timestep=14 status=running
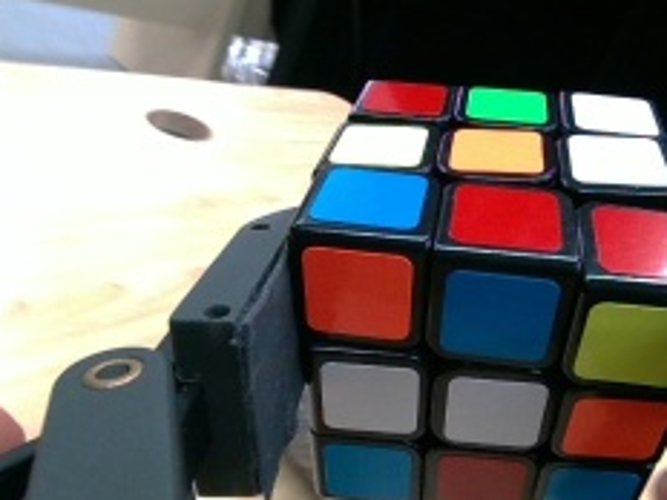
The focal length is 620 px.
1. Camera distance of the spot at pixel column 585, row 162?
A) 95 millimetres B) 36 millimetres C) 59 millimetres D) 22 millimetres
A)
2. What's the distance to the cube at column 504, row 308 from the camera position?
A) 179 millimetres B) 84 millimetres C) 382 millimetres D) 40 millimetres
B)
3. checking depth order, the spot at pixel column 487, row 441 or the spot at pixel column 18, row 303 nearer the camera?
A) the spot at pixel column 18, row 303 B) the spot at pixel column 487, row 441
B)
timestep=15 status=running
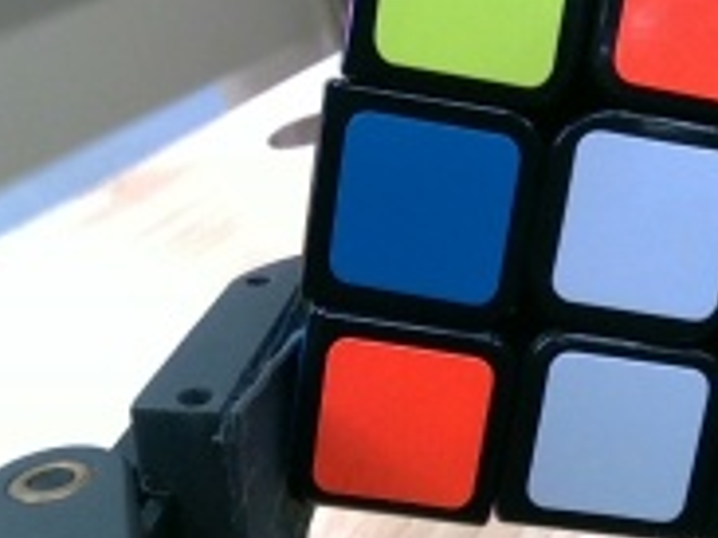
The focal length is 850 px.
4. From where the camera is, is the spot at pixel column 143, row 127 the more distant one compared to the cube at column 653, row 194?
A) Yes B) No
A)
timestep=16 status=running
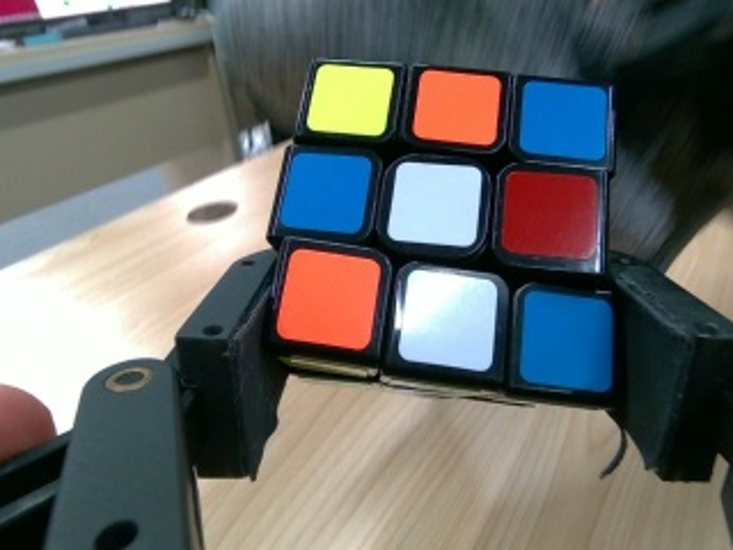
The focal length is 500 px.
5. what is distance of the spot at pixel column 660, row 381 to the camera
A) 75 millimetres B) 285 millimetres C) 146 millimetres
A)
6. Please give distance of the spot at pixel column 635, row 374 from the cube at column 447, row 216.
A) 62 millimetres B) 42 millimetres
B)
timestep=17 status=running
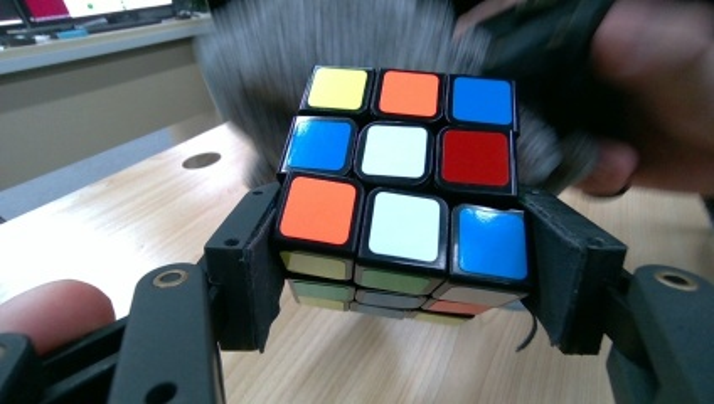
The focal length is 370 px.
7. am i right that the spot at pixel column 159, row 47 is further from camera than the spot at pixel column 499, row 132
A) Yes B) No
A)
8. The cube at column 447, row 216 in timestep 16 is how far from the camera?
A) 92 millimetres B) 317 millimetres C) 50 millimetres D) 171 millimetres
A)
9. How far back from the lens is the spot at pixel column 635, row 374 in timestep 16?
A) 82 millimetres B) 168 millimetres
A)
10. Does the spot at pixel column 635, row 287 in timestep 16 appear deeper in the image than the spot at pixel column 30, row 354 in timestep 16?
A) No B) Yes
A)
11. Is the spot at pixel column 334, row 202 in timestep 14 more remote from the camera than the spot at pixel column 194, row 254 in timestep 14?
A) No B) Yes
A)
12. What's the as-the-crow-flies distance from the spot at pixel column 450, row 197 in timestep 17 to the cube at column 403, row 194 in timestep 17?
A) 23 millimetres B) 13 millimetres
B)
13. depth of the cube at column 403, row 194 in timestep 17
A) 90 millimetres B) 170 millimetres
A)
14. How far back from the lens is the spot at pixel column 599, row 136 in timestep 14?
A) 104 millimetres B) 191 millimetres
A)
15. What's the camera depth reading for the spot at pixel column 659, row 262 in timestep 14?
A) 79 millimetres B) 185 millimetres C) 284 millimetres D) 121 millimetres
A)
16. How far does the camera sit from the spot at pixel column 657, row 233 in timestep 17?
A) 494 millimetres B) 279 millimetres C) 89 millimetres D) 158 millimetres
B)
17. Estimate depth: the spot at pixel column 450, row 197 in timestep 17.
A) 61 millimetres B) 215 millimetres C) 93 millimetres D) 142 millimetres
C)
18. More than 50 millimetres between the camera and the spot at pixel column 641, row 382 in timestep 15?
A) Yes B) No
A)
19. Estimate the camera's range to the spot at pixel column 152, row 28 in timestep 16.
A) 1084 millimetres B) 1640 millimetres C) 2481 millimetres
B)
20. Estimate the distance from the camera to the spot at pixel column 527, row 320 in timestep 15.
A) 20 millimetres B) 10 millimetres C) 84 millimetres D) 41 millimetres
C)
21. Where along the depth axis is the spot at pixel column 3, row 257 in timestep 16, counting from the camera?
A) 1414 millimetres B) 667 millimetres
A)
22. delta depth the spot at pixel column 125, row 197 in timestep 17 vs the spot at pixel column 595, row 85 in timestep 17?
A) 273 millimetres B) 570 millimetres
A)
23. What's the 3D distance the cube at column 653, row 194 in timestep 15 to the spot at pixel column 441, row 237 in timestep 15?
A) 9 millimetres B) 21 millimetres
B)
